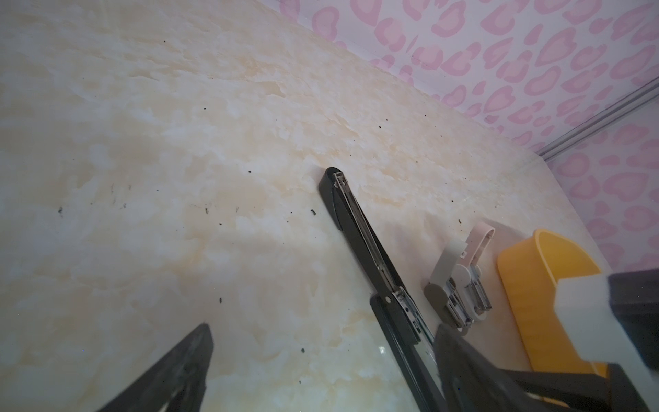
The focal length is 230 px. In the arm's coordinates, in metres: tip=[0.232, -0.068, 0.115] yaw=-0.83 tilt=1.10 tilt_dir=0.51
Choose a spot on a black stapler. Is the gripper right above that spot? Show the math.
Black stapler: pixel (359, 232)
Going straight down, the gripper lands at: (258, 352)
Offset right in the image ≈ 0.084 m
Offset up in the image ≈ 0.101 m
Image right, in the arm's axes = (cos(yaw), sin(yaw)) = (cos(-0.83), sin(-0.83)) = (0.675, -0.738)
Image up, in the arm's axes = (-sin(yaw), cos(yaw)) = (0.738, 0.675)
Move = offset right · image right + offset up · image up = 0.084 · (0.675, -0.738) + 0.101 · (0.738, 0.675) = (0.131, 0.006) m
Target = tip + move = (0.232, -0.068) + (0.131, 0.006) = (0.363, -0.062) m
Length of the move = √(0.131² + 0.006²) = 0.131 m
Lined up (within 0.02 m)? 0.131 ≥ 0.02, so no
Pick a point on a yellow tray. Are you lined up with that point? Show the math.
Yellow tray: pixel (534, 278)
Going straight down, the gripper lands at: (258, 352)
Offset right in the image ≈ 0.335 m
Offset up in the image ≈ 0.079 m
Image right, in the arm's axes = (cos(yaw), sin(yaw)) = (cos(-0.83), sin(-0.83)) = (0.675, -0.738)
Image up, in the arm's axes = (-sin(yaw), cos(yaw)) = (0.738, 0.675)
Move = offset right · image right + offset up · image up = 0.335 · (0.675, -0.738) + 0.079 · (0.738, 0.675) = (0.284, -0.194) m
Target = tip + move = (0.232, -0.068) + (0.284, -0.194) = (0.516, -0.262) m
Length of the move = √(0.284² + (-0.194)²) = 0.344 m
Lined up (within 0.02 m)? 0.344 ≥ 0.02, so no
